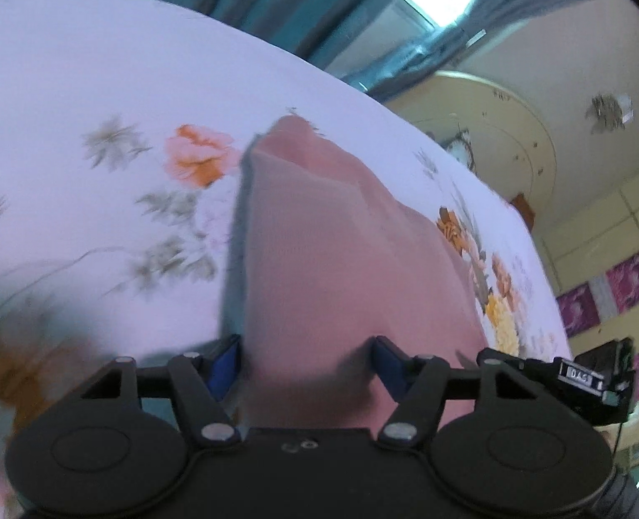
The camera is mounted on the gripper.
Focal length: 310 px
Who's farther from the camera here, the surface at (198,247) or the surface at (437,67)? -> the surface at (437,67)
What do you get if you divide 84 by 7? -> Dividing 84 by 7 gives 12.
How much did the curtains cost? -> The photo can't tell me that.
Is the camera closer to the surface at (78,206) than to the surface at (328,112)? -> yes
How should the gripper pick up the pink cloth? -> Pinch a fold gently and lift slowly
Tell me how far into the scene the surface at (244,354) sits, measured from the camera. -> 0.136 m
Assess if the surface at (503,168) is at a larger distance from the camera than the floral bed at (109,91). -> yes
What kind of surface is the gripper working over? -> A white sheet with a flower print
